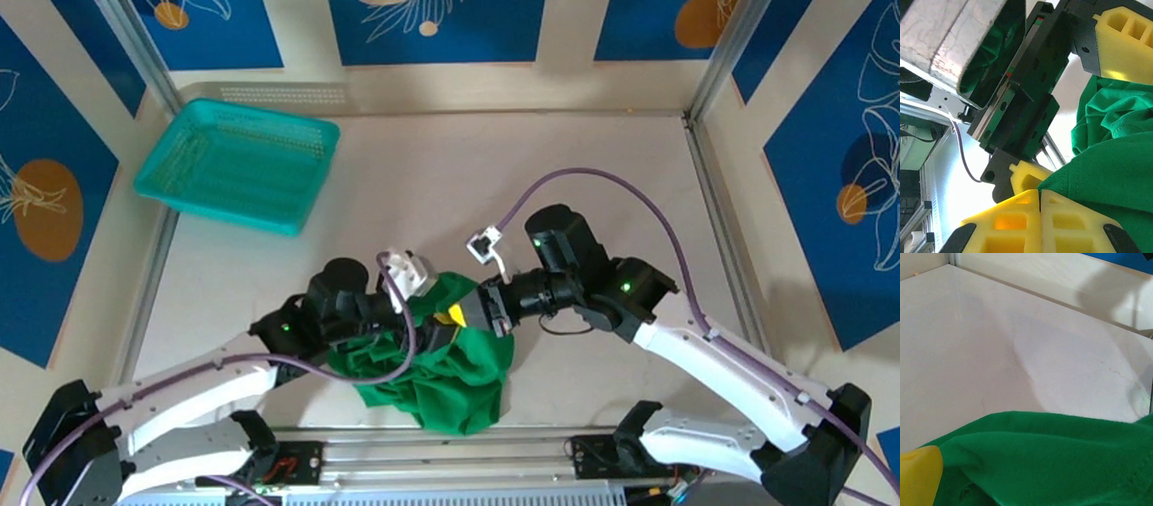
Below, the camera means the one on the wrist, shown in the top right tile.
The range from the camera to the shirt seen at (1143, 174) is 4.1 inches.
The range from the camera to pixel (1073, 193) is 3.8 inches.
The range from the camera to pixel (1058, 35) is 5.1 inches.
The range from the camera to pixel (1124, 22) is 4.7 inches.
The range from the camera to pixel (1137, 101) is 11.3 inches.
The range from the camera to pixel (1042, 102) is 6.0 inches.
